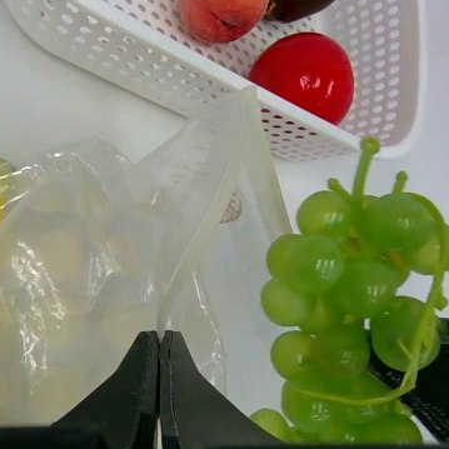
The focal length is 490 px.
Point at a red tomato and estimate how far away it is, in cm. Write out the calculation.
Pixel: (304, 68)
Opposite edges: (268, 48), (353, 93)
Size in pixels = sqrt((353 - 268)^2 + (93 - 48)^2) = 96 px
Actual size: about 7.1 cm
Depth = focal length * actual size / size in pixels = 490 * 7.1 / 96 = 36.2 cm
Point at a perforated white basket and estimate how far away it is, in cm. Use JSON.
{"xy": [120, 30], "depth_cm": 25.3}
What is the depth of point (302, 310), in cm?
15.8
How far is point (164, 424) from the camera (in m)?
0.081
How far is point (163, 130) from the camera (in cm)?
35.8
